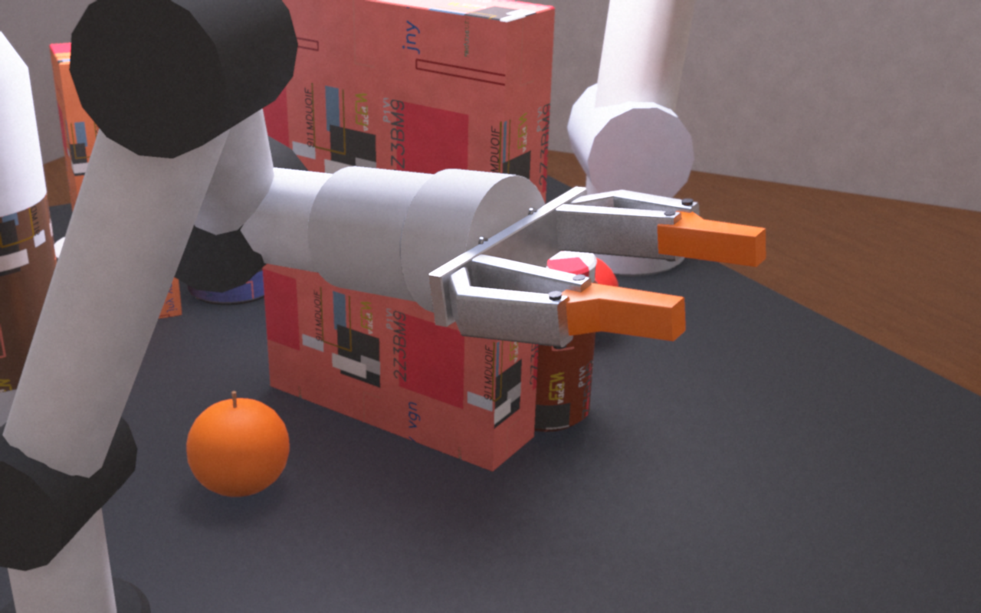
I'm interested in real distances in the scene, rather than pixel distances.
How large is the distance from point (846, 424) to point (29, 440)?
539 mm

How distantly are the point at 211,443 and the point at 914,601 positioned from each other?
0.403m

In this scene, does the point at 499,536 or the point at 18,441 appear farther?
the point at 499,536

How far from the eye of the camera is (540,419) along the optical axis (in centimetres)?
74.7

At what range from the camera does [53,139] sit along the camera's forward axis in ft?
13.462

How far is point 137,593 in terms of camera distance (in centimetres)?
54.6

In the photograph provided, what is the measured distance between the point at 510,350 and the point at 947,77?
3512mm

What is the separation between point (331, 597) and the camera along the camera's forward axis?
60.0 cm

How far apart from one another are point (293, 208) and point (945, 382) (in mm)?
566

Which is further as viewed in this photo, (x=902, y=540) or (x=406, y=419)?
(x=406, y=419)

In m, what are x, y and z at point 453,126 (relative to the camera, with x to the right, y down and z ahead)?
(-0.021, -0.102, 0.634)

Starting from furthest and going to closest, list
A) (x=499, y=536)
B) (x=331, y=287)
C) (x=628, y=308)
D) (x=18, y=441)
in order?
(x=331, y=287) > (x=499, y=536) > (x=18, y=441) > (x=628, y=308)

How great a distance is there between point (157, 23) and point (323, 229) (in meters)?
0.118

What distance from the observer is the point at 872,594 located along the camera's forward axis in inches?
24.17

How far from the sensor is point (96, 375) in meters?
0.443

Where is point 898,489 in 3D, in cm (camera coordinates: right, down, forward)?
(25.7, 11.5, 70.7)

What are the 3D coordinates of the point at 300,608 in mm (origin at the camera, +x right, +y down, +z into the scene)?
(-100, 159, 591)

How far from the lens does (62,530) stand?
0.464 metres

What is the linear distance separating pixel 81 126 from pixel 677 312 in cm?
59.2

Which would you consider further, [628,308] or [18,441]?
[18,441]

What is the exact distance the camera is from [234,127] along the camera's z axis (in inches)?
16.18

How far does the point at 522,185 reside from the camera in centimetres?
43.4

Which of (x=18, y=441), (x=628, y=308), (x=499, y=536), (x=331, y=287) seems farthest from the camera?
(x=331, y=287)
